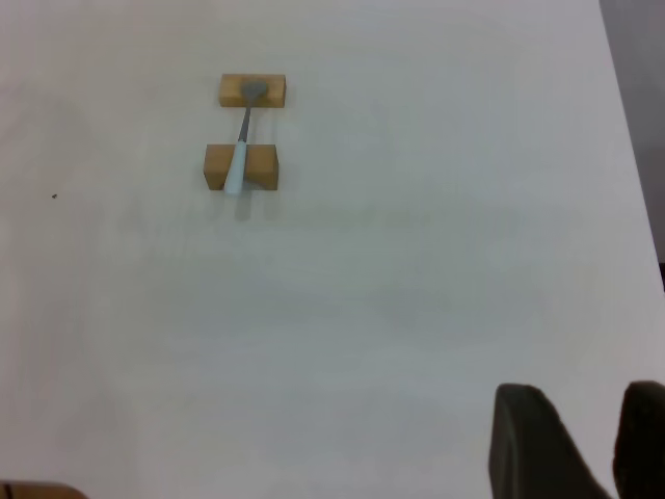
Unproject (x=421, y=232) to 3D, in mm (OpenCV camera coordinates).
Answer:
(81, -20, 544)

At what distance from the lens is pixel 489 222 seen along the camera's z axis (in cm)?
54.7

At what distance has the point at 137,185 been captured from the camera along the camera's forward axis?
0.570 metres

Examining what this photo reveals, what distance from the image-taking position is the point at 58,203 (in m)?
0.562

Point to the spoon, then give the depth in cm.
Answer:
(240, 156), 54.2 cm

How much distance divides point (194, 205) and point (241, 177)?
5.6 centimetres

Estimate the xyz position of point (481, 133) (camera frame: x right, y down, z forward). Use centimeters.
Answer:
(14.5, -11.4, 59.5)

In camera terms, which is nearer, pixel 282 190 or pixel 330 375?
pixel 330 375

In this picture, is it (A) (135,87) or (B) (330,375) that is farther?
(A) (135,87)

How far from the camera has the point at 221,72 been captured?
2.088 feet

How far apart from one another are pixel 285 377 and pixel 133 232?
18.7 centimetres

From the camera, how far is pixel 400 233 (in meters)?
0.543

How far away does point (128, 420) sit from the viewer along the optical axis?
46.8 centimetres

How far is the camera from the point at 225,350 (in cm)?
49.3

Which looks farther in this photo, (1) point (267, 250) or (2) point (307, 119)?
(2) point (307, 119)

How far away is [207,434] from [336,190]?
9.25 inches

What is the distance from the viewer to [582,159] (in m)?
0.579

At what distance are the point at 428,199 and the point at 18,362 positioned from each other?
0.360 meters
